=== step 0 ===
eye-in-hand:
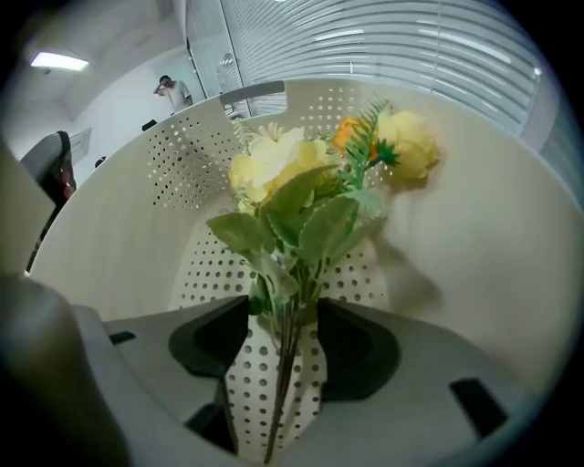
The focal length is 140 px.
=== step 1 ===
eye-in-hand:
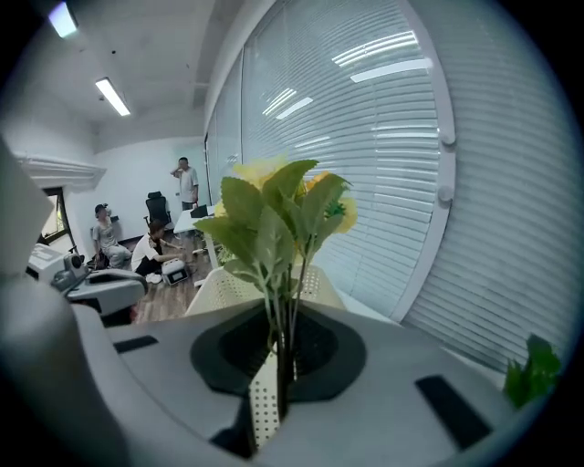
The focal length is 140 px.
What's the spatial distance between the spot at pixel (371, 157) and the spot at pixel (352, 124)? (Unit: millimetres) 113
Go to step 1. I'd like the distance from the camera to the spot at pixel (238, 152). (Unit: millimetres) 1002
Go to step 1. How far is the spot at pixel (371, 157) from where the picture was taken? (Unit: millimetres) 290
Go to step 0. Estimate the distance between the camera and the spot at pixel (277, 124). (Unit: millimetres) 135
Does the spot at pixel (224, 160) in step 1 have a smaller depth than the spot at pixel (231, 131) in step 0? no
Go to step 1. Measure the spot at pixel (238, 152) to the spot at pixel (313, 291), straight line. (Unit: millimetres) 1153
